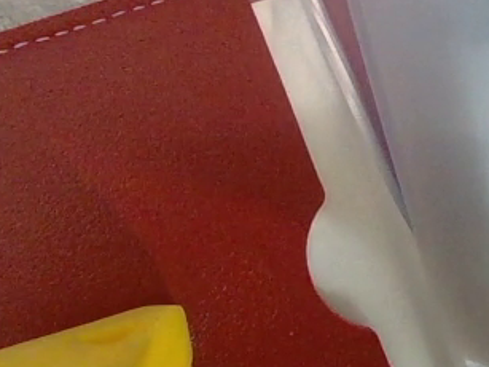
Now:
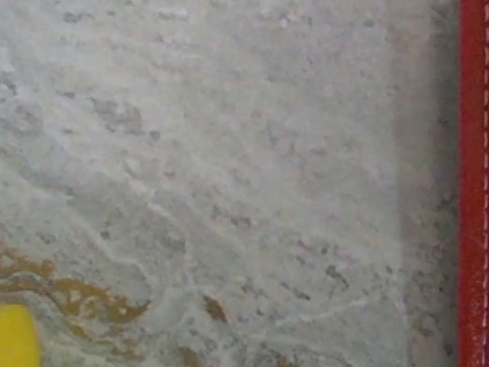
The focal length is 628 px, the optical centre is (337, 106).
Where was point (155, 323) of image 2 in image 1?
out of view
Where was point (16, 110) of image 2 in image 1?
out of view
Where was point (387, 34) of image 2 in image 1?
out of view
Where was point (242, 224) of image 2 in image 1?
out of view
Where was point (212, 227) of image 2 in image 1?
out of view
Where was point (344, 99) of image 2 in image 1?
out of view
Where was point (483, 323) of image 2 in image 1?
out of view
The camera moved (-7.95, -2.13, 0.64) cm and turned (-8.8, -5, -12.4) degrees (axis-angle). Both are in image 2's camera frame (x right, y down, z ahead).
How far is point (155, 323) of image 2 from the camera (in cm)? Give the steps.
Same point in image 1: out of view, so can't triangulate
Estimated depth: about 9.6 cm
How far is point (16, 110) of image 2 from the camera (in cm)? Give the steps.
Same point in image 1: out of view, so can't triangulate
Estimated depth: about 9.3 cm
